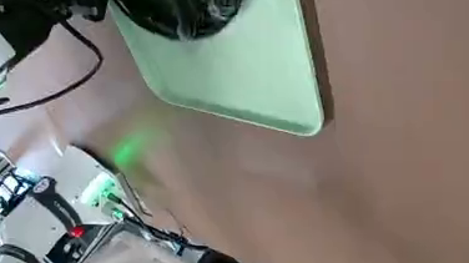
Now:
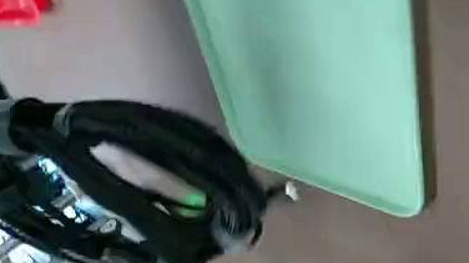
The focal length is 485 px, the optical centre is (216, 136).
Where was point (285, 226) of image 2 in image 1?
[209, 161]
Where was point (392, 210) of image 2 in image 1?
[297, 131]
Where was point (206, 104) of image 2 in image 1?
[117, 50]
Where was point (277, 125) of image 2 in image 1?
[185, 63]
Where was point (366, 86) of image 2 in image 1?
[257, 15]
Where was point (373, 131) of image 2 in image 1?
[270, 58]
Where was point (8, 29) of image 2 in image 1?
out of view
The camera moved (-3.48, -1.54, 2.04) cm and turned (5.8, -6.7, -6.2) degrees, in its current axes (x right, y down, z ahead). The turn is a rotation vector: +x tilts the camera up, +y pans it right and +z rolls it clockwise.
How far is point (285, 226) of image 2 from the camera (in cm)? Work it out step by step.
In image 1: (209, 161)
Lens distortion: small
Without the rotation = (209, 161) rotated by (-5.8, 6.7, 6.2) degrees = (261, 213)
Shift in x = 261 - 285 = -24 px
Pixels from centre = 261 - 216 = 45 px
Depth = (focal length · move right - pixels from centre · move ahead) / shift = (485 · (-3.48) - 45 · 2.04) / (-24) = (-1687.8 - 91.8) / (-24) = -1779.6 / (-24) = 74.1 cm
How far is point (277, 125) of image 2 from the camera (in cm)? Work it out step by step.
In image 1: (185, 63)
Lens distortion: small
Without the rotation = (185, 63) rotated by (-5.8, 6.7, 6.2) degrees = (247, 113)
Shift in x = 247 - 277 = -30 px
Pixels from centre = 247 - 216 = 31 px
Depth = (focal length · move right - pixels from centre · move ahead) / shift = (485 · (-3.48) - 31 · 2.04) / (-30) = (-1687.8 - 63.24) / (-30) = -1751.04 / (-30) = 58.4 cm
